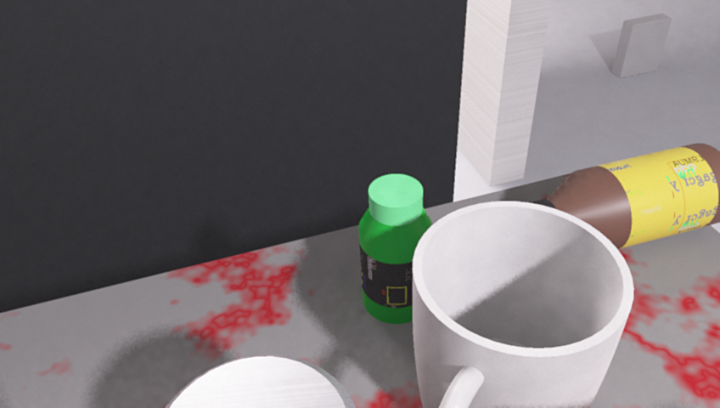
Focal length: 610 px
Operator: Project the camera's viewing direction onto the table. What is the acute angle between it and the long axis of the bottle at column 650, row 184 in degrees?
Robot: 75
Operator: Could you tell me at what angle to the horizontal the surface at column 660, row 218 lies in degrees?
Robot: 76
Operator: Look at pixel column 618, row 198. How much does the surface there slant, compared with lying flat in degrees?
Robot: 37
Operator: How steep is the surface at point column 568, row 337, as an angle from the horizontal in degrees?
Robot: 85
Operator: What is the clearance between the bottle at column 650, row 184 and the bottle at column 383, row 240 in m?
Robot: 0.07
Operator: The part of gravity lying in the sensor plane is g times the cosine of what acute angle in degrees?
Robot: 39
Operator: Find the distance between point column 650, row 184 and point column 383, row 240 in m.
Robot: 0.18
